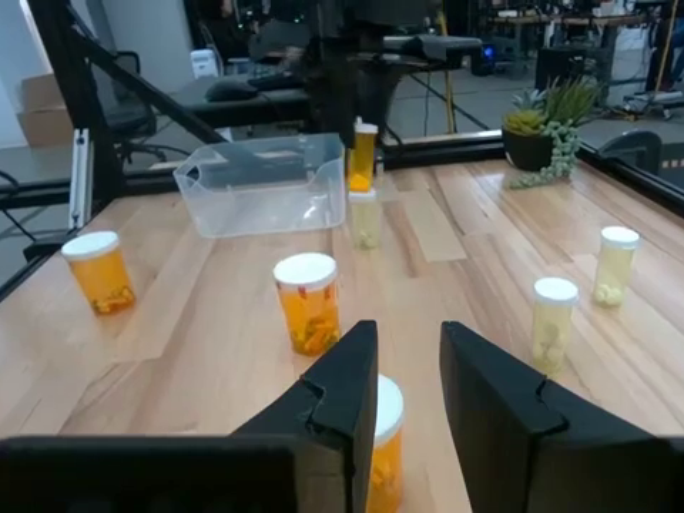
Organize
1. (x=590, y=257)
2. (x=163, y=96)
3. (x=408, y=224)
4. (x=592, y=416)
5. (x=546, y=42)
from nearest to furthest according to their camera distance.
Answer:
(x=592, y=416) < (x=590, y=257) < (x=408, y=224) < (x=163, y=96) < (x=546, y=42)

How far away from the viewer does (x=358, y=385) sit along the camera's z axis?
0.240 ft

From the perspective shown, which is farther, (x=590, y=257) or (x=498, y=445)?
(x=590, y=257)

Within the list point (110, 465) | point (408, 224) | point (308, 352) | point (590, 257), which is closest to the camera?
point (110, 465)

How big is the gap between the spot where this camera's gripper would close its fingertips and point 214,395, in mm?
254

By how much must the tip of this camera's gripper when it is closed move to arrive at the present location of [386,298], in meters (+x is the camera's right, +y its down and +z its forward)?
(0.022, 0.018, 0.301)

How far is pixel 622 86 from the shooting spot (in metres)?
4.340

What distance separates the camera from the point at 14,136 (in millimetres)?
4814

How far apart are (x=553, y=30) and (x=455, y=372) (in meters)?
5.004

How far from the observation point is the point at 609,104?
4413mm

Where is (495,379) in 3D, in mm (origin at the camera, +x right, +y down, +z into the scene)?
(25, 20, 74)

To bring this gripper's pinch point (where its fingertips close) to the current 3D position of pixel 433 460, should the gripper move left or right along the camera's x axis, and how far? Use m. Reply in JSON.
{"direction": "right", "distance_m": 0.035}

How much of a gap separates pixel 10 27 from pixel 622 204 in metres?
5.613

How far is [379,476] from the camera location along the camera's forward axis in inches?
8.60

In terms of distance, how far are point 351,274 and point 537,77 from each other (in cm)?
444.7

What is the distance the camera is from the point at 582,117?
2.070 ft

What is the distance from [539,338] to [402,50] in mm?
280

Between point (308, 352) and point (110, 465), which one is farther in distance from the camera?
point (308, 352)

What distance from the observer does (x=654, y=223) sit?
48.1 cm

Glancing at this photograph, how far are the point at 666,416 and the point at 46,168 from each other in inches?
191.85

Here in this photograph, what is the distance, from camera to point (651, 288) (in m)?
0.379

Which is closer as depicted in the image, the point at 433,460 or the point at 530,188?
the point at 433,460

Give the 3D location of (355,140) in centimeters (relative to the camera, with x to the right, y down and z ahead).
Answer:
(1.3, -10.5, 41.9)

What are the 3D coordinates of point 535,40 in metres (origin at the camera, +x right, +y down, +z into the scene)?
(1.887, -2.108, 4.383)

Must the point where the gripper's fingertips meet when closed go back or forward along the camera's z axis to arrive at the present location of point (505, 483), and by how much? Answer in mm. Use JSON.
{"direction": "back", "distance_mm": 38}

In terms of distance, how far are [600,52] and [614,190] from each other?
15.016ft

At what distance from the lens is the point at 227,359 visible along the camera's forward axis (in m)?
0.358
